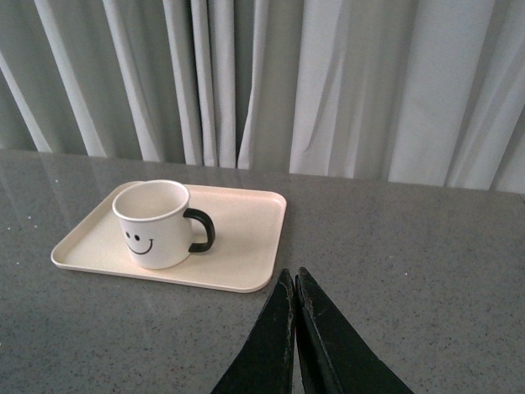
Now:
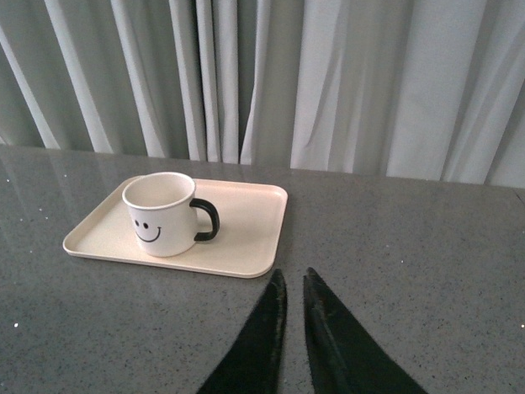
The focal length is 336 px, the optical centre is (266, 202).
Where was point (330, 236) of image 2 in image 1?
[330, 247]
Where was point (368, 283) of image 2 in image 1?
[371, 297]
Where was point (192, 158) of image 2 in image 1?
[188, 163]
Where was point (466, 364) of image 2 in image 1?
[476, 389]
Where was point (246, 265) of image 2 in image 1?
[243, 279]
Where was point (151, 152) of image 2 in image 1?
[145, 156]
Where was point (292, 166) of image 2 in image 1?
[291, 171]
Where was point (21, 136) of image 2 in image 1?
[12, 139]
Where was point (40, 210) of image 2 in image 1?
[29, 217]
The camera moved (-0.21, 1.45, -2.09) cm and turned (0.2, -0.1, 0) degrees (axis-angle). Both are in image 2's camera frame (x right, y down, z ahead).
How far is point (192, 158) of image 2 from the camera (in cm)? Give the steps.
Match in image 1: (188, 163)
Lens distortion: small
Corrected for the turn = (188, 163) rotated by (-0.2, 0.1, 0) degrees = (189, 164)
Shift in y = 164 - 158 = 6 px, too small to triangulate
Depth by eye ≈ 73.0 cm
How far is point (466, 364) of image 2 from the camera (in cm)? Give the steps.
Match in image 1: (476, 389)
Lens distortion: small
Corrected for the turn = (476, 389) rotated by (-0.2, 0.1, 0) degrees = (477, 391)
Shift in y = 391 - 364 = 27 px
Pixels from centre = 391 - 202 = 189 px
Depth = (focal length × move down - pixels from centre × move ahead) / shift = (336 × 1.45 - 189 × (-2.09)) / 27 = (487.2 - (-395.01)) / 27 = 882.21 / 27 = 32.7 cm
